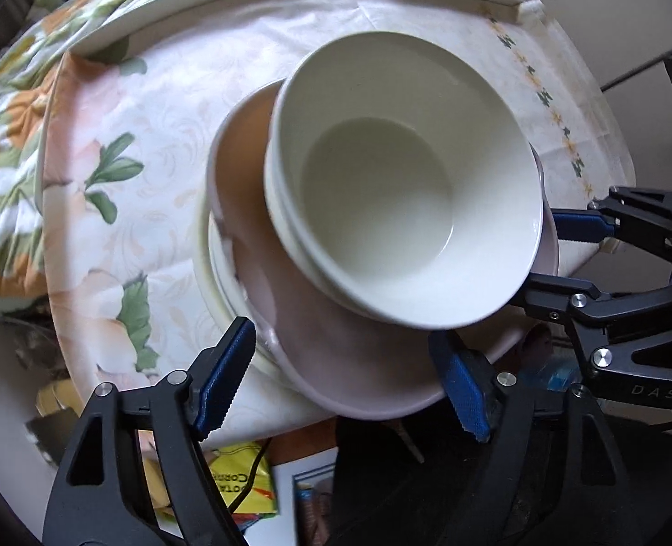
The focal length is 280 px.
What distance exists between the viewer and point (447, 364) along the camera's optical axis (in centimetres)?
8.9

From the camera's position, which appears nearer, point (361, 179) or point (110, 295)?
point (361, 179)

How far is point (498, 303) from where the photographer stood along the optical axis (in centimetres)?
8.7

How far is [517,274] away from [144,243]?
211 millimetres

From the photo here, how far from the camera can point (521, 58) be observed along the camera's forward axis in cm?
21.9

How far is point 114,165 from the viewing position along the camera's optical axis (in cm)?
15.1

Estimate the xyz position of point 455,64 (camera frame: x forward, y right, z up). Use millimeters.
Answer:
(90, 53, 91)

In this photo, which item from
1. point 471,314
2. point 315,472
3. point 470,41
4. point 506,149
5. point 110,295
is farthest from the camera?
point 315,472

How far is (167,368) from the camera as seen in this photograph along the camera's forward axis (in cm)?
15.7

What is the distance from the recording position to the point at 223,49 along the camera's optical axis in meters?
0.16

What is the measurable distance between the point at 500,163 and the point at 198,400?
15.3 centimetres

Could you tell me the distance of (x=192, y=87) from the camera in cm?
16.1

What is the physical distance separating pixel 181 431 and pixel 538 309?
127mm

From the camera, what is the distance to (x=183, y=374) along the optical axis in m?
0.07

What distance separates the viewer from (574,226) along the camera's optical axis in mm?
113

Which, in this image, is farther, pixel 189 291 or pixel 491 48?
pixel 491 48

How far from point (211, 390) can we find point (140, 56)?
28.4 centimetres

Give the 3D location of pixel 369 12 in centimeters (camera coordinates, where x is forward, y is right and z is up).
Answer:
(18.4, 3.1, 25.4)

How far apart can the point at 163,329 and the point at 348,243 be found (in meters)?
0.14

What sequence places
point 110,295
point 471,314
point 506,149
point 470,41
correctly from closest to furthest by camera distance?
point 471,314, point 506,149, point 110,295, point 470,41

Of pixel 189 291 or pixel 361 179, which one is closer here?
pixel 361 179

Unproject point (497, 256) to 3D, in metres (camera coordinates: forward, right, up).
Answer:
(0.106, 0.069, 0.006)

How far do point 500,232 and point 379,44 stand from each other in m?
0.10
